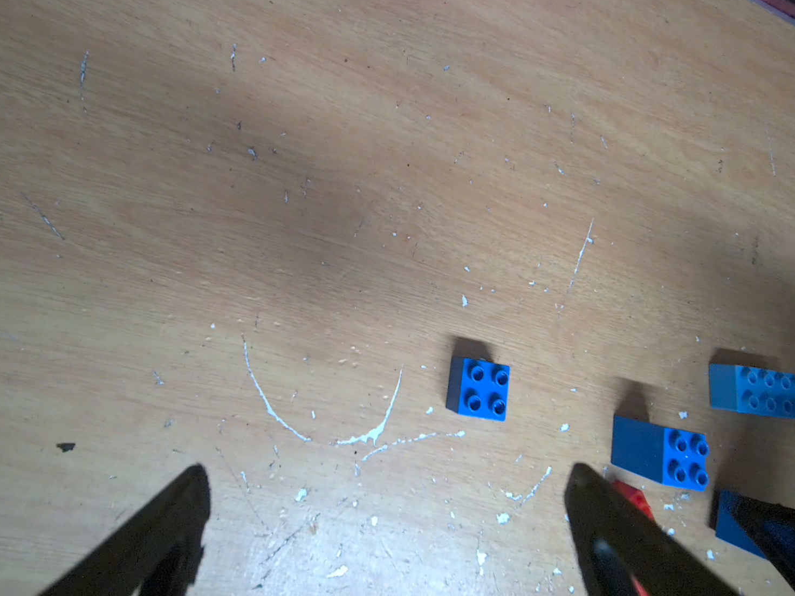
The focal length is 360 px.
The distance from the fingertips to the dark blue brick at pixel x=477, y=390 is 6 in.
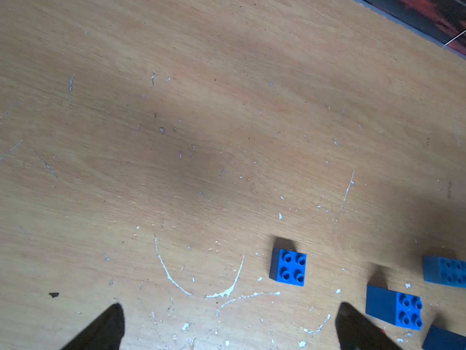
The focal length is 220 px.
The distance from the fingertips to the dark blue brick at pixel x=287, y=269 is 6 in.
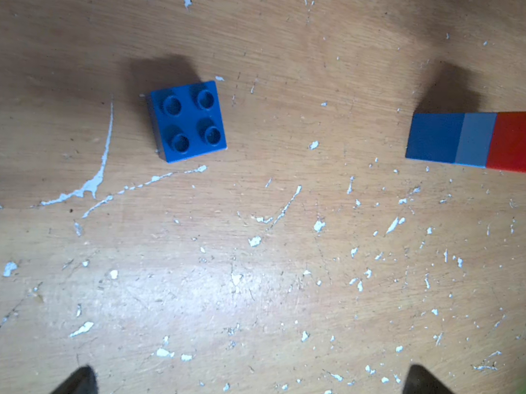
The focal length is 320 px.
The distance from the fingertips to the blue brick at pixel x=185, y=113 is 4 in.
